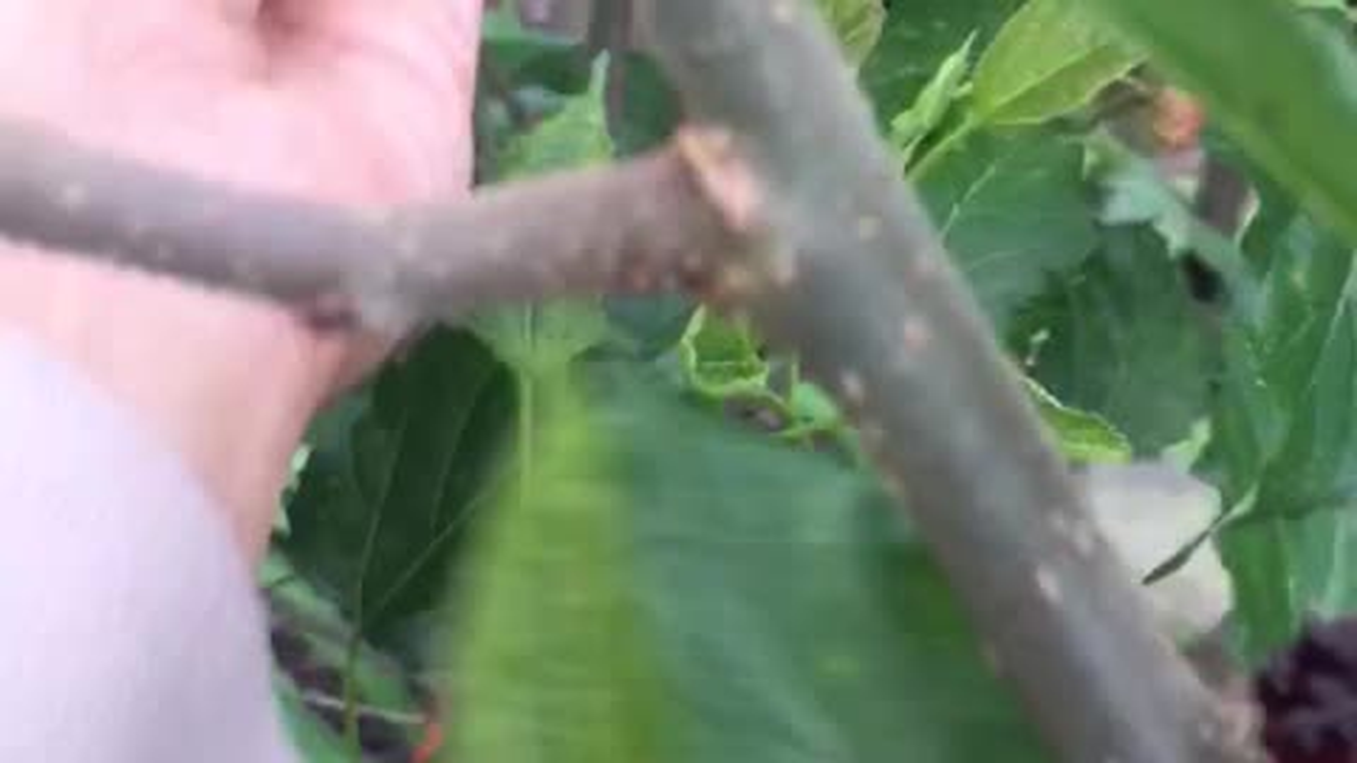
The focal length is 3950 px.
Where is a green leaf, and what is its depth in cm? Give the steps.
Pixel: (402, 484)
Endpoints: (343, 608), (470, 337)
Span in the image = sqrt((470 - 343)^2 + (608 - 337)^2) = 299 px
Physical span: about 8.0 cm
Depth = focal length * physical span / span in the image = 3950 * 8.0 / 299 = 105.7 cm
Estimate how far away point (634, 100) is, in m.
1.21
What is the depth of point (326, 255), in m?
0.61
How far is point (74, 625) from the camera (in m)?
0.78
